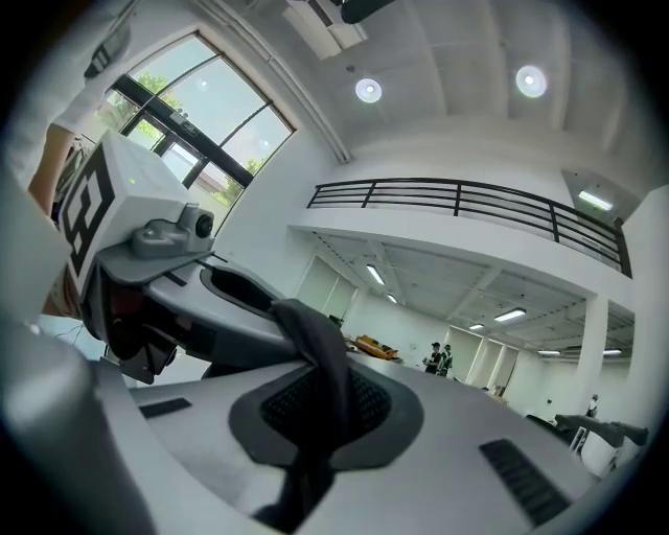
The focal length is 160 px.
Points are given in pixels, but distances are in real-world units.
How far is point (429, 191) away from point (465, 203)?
23.45 inches

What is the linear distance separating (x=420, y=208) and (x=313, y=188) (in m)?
2.568

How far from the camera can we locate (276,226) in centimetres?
319.1

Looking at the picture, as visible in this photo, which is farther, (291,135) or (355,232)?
(291,135)

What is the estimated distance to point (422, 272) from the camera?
301.7cm

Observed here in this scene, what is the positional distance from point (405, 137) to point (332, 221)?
101.96 inches

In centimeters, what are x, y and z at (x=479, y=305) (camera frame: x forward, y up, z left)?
(294.6, -74.9, -343.6)

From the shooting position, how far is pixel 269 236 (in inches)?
123.64

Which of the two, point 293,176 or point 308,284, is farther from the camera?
point 308,284

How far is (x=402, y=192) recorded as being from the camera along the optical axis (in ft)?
7.833

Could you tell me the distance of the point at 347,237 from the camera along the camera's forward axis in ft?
10.758

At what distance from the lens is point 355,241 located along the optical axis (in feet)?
10.826

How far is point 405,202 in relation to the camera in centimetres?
225.9

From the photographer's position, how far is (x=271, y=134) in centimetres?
265.9

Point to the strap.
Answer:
(320, 387)

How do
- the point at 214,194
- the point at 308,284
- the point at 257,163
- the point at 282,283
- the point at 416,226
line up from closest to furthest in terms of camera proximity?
the point at 416,226 → the point at 214,194 → the point at 257,163 → the point at 282,283 → the point at 308,284

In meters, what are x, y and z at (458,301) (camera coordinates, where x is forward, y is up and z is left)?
(3.431, -0.703, -3.178)

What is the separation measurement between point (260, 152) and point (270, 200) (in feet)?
3.722
